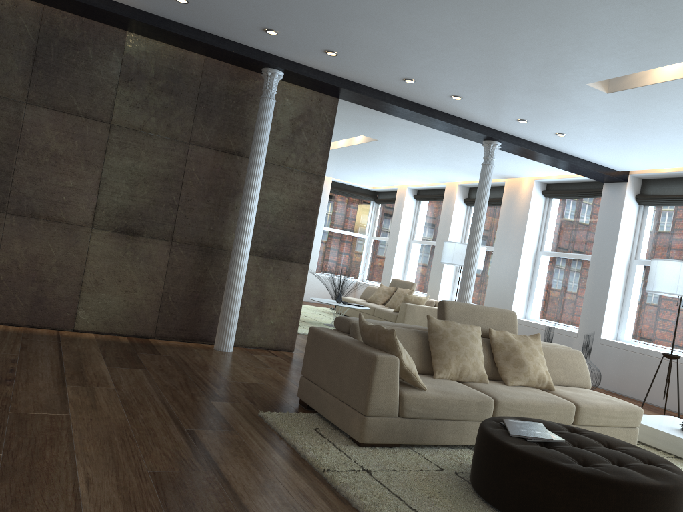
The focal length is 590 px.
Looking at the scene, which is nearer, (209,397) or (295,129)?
(209,397)

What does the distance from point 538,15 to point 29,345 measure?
4.59 meters

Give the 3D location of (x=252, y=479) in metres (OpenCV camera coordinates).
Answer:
(-0.43, 1.07, 2.83)

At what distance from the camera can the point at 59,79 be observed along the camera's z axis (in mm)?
5397

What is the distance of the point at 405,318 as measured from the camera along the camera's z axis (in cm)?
1001

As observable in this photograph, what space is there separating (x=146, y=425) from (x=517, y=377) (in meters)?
2.72

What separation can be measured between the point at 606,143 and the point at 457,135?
1.72 meters

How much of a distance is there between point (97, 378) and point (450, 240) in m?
8.59

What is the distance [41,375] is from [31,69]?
115 inches

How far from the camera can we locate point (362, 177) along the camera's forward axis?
13.0 metres

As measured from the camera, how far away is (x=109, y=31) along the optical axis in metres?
5.56

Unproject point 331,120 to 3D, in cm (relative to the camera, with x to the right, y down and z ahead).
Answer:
(-11, -153, 665)

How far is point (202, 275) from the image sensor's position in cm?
612

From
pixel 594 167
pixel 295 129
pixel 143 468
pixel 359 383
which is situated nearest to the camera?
pixel 143 468

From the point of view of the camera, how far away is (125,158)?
5701 mm

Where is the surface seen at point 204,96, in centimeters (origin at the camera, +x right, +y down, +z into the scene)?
(-139, -162, 599)

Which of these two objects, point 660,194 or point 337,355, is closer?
point 337,355

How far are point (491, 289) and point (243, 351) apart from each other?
5.57 m

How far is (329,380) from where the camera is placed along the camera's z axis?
3990 millimetres

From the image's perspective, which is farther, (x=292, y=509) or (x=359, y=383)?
(x=359, y=383)

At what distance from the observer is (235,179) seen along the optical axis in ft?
20.3

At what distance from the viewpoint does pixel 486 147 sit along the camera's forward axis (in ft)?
24.2

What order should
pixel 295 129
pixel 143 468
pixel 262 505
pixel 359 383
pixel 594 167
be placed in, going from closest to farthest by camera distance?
pixel 262 505, pixel 143 468, pixel 359 383, pixel 295 129, pixel 594 167
